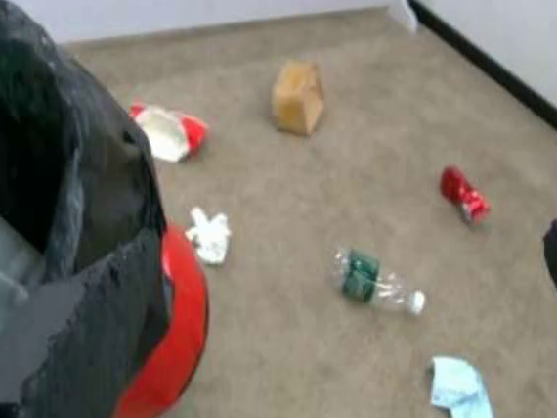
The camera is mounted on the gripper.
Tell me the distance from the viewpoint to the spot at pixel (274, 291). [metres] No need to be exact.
Looks like 0.83m.

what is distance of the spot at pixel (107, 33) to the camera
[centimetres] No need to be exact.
Its depth is about 117cm.

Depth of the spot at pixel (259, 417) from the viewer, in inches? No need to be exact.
Maybe 27in.

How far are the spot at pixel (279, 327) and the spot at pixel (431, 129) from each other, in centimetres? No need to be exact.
About 76cm apart.

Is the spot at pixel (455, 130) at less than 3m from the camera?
Yes.

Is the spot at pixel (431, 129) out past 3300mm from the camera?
No.

